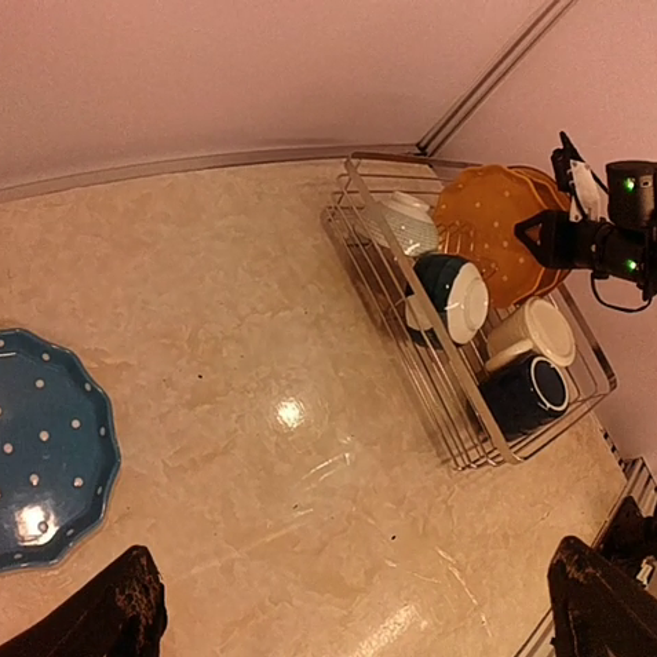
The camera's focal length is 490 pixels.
**Would a move to the left bring the gripper in line with the blue plate near [13, 451]? True or false?**
True.

